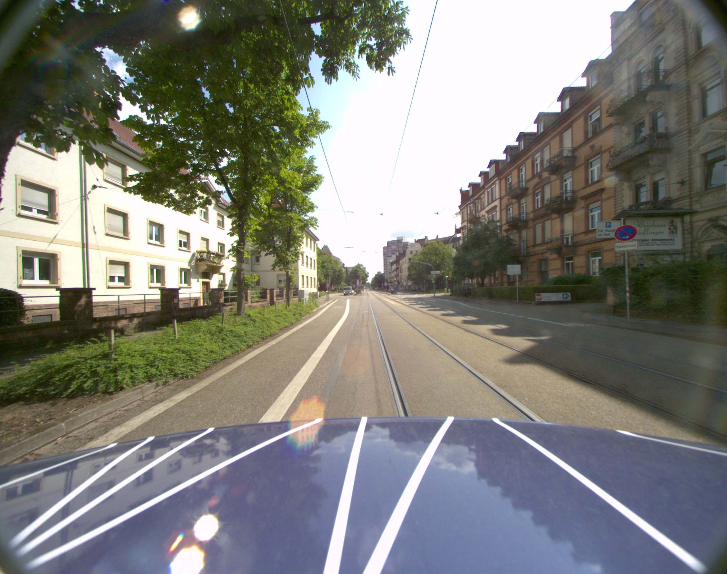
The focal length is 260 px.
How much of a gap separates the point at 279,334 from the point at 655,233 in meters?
17.1

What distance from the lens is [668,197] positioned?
575 inches

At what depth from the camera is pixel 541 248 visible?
25.5 m

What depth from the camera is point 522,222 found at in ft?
89.2

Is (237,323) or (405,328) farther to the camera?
(405,328)

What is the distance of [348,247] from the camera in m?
44.1

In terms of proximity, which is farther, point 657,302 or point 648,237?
point 648,237

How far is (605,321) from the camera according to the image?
1092cm

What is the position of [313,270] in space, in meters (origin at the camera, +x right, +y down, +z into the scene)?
(-8.25, -3.06, 40.56)

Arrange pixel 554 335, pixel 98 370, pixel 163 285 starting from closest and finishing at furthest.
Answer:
1. pixel 98 370
2. pixel 554 335
3. pixel 163 285

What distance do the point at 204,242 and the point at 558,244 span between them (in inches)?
1268

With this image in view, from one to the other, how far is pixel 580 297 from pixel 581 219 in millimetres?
7423

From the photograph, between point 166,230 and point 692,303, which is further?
point 166,230

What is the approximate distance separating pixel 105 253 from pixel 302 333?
13344 mm

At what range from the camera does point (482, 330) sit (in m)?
9.80

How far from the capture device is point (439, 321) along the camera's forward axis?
487 inches

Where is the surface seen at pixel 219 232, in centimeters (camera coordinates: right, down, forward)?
(-1441, -566, 2528)

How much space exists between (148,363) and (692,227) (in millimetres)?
23608

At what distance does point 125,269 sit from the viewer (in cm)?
1556

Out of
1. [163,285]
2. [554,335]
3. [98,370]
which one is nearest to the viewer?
[98,370]

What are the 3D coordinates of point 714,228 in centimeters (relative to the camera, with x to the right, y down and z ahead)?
(1764, -307, 1287)

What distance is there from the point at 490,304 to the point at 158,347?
71.9ft

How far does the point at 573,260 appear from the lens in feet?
79.6
